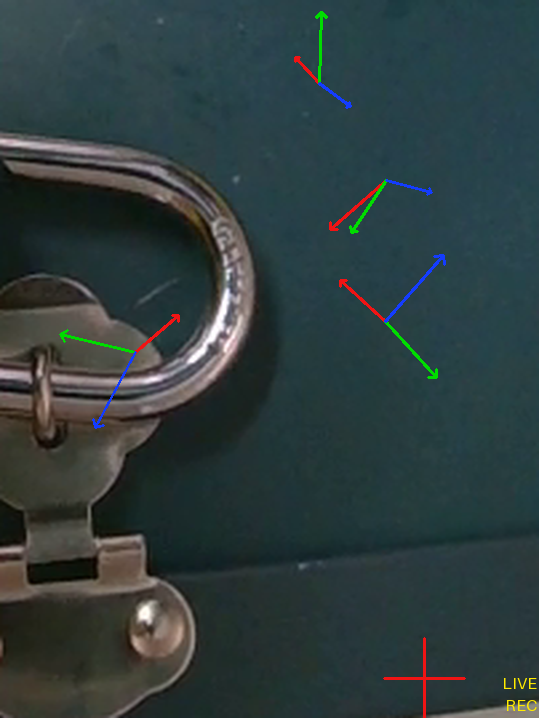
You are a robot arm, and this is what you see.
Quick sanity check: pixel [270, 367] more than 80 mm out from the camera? Yes.
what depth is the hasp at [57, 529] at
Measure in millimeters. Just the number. 102
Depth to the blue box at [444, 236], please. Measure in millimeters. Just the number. 111
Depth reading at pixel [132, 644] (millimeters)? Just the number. 100
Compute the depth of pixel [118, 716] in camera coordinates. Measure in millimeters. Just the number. 100
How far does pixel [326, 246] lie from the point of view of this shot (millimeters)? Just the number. 110
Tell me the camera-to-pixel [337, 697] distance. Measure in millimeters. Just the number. 102
